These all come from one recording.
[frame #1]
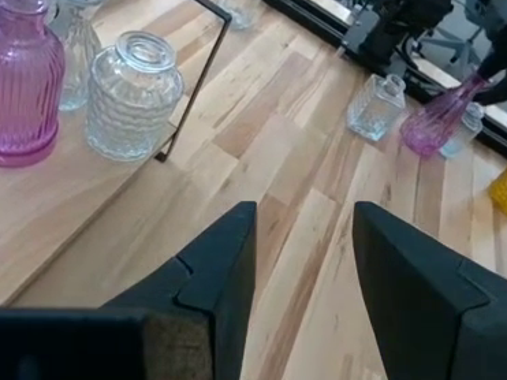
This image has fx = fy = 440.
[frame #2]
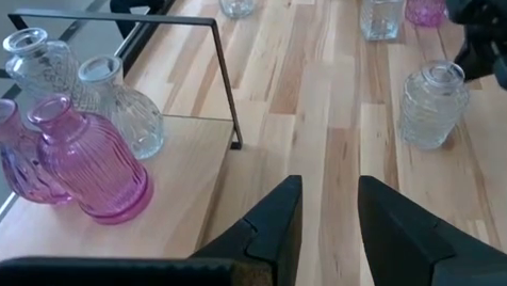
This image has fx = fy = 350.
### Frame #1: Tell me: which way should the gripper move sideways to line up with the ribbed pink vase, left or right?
Left.

